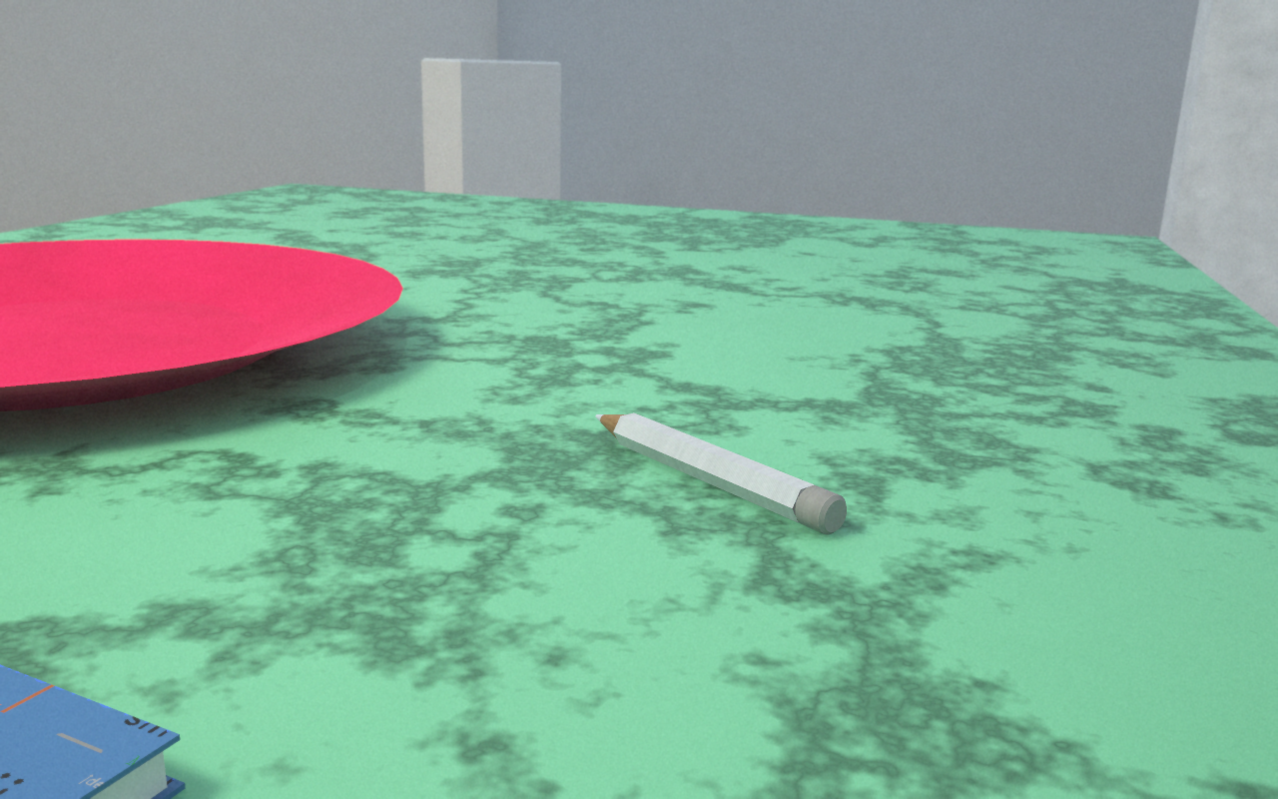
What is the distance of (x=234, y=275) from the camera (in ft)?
1.602

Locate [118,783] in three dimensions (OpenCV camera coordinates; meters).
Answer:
(-0.075, 0.055, 0.157)

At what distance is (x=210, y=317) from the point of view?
445mm

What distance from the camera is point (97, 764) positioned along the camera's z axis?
6.16 inches

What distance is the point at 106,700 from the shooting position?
7.43 inches

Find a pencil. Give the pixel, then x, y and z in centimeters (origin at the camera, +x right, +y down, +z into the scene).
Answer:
(730, 471), at (2.4, 1.9, 28.4)

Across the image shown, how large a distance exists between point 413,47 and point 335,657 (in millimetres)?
3364

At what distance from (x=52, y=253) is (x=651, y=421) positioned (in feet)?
1.092

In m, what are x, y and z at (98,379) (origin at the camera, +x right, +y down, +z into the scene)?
(-0.149, -0.006, 0.300)

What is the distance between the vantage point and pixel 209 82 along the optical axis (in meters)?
2.809

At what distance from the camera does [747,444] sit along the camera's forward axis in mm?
326

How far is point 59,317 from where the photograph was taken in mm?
438

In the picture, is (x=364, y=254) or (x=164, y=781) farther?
(x=364, y=254)

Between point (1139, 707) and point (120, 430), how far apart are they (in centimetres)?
27.8

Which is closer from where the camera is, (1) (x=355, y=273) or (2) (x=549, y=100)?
(1) (x=355, y=273)

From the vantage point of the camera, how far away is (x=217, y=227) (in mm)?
700

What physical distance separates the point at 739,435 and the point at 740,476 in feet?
0.177
